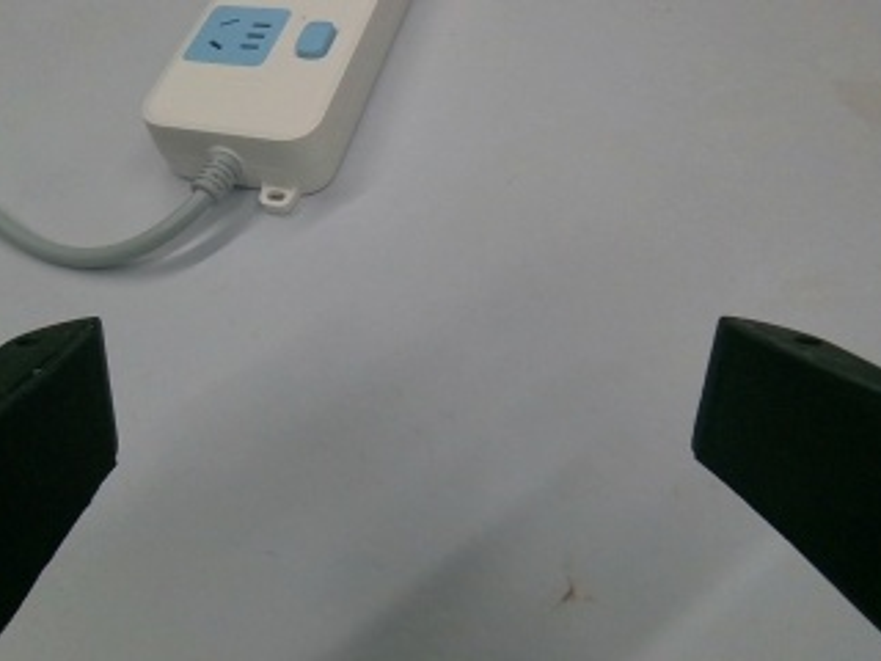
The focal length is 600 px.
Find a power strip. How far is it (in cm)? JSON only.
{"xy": [257, 97], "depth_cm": 21.0}
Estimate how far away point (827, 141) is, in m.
0.202
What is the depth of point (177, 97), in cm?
21.6
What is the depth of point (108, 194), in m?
0.239
